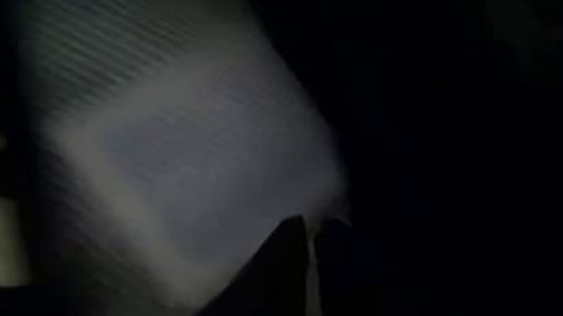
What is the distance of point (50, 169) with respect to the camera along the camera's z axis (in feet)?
0.46

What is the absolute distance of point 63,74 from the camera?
0.488 ft

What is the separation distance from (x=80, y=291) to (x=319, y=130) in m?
0.10

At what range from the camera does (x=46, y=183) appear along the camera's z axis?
140mm

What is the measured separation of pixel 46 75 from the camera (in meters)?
0.15

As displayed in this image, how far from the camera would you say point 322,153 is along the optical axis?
16.3 centimetres

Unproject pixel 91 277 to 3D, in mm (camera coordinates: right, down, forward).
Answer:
(-58, 37, 135)

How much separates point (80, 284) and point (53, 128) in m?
0.05

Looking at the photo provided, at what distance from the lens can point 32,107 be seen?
14.5 cm

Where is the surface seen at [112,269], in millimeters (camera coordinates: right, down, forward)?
(-52, 34, 137)

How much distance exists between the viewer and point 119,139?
0.481 ft

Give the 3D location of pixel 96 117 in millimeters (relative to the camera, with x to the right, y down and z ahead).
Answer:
(-61, -13, 147)

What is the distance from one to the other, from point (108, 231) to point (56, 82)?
53mm

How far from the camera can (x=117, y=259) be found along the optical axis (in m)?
0.14

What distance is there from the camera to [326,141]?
0.541ft
